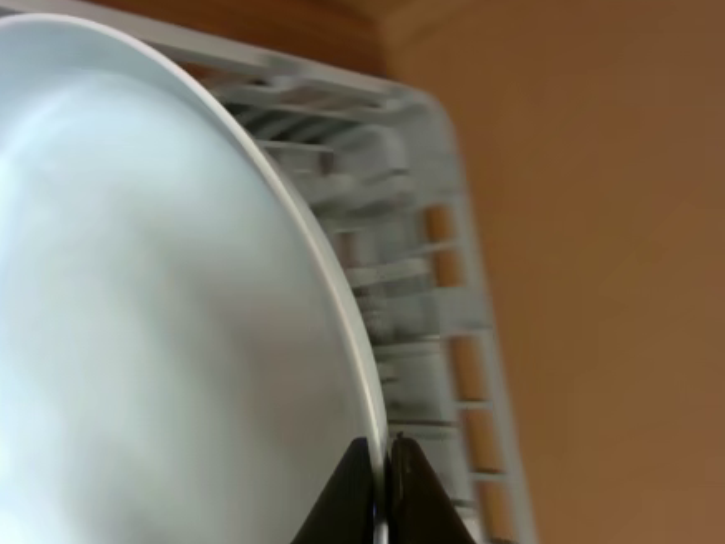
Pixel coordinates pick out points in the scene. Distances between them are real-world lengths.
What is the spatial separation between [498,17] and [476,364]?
0.279 m

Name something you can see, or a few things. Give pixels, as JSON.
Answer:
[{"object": "light blue plate", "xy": [105, 301]}]

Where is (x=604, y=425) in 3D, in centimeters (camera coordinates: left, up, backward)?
(-17.9, -11.3, -39.1)

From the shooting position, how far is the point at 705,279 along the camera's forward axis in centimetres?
35.3

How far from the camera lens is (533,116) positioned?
417 millimetres

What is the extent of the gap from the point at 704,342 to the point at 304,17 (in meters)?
0.384

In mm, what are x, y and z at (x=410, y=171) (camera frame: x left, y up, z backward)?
(-35, 72, -385)

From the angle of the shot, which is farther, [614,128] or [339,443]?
[614,128]

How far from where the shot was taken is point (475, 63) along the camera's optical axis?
1.461 feet

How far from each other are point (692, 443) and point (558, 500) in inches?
4.21

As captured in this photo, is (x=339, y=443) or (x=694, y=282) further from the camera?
(x=694, y=282)

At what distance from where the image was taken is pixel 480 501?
39.3 centimetres

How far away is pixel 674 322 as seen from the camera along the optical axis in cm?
36.4

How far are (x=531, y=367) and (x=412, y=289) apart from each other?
116mm

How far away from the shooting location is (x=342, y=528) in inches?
2.46

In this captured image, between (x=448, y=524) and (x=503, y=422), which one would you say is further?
(x=503, y=422)

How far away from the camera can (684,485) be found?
0.365m

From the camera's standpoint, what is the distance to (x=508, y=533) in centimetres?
38.2
